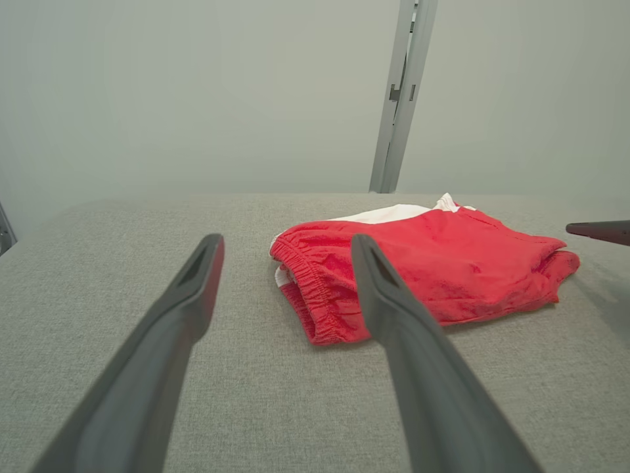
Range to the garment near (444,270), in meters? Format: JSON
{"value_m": 0.271}

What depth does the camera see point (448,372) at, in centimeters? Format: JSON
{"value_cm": 6.7}

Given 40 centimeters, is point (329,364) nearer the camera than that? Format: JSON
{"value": true}

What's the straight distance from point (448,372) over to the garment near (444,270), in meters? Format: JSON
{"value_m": 0.218}

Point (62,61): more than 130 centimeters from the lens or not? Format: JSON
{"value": false}

